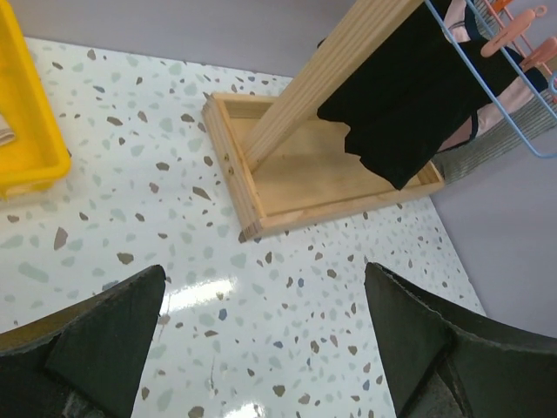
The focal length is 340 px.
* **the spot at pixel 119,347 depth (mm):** 104
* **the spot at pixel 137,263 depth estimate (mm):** 424
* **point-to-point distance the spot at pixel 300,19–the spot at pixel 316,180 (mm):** 297
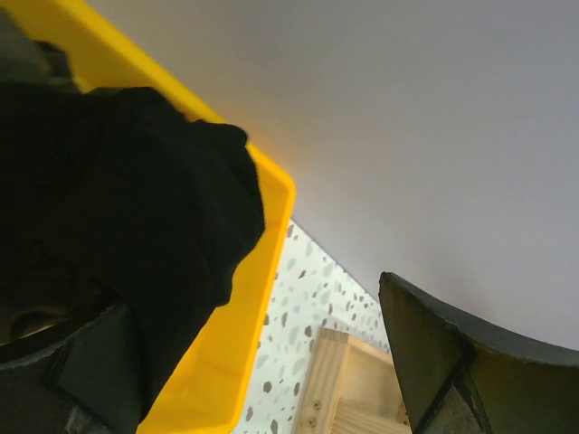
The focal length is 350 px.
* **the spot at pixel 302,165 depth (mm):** 355
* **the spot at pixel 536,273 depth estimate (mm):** 426
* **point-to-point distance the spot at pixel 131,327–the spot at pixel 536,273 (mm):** 470
